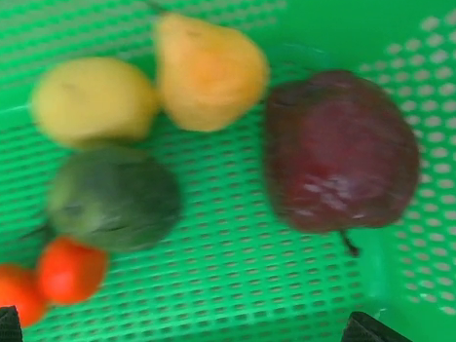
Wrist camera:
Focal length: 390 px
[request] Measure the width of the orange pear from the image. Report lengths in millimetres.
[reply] 57 mm.
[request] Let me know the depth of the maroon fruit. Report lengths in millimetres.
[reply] 160 mm.
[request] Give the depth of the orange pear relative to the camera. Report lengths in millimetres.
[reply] 184 mm.
